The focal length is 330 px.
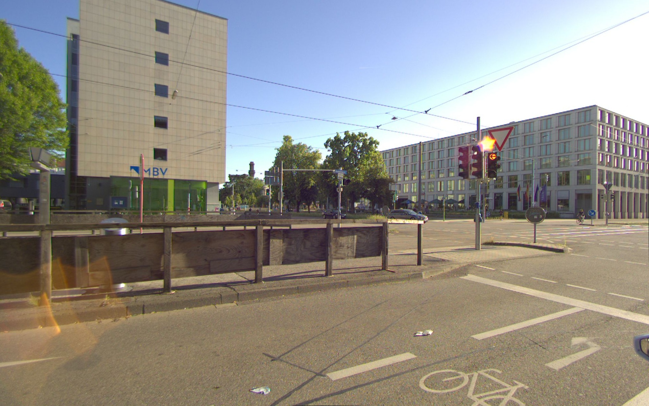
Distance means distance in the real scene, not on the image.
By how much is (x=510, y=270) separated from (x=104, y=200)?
37.1 m

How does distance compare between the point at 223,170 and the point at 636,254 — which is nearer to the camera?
the point at 636,254

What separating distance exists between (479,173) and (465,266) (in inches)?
158

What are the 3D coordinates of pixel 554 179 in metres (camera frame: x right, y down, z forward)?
(48.17, -5.26, 70.41)

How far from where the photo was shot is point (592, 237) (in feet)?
54.7

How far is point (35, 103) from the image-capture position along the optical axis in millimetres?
25968

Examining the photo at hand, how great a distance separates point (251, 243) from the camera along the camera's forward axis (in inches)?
226

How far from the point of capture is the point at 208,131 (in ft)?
125

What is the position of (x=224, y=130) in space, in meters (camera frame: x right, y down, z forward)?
(-12.10, -8.53, 39.18)

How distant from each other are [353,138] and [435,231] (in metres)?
49.3

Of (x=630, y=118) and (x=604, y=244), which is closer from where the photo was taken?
(x=604, y=244)

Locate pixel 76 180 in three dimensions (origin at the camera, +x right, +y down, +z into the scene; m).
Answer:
(-34.84, -3.32, 46.30)

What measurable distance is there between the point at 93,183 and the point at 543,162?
86954mm

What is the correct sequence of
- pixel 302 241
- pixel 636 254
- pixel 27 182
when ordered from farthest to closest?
1. pixel 27 182
2. pixel 636 254
3. pixel 302 241

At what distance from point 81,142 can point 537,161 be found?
8787cm

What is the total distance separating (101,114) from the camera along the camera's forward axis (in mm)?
33055

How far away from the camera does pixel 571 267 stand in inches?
321

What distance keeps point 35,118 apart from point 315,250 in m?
31.0

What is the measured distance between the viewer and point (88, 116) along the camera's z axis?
32562 mm

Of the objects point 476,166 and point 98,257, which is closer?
point 98,257

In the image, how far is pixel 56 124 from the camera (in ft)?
92.4

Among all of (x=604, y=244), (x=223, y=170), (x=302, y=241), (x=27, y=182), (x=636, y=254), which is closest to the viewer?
(x=302, y=241)

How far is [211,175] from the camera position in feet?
126
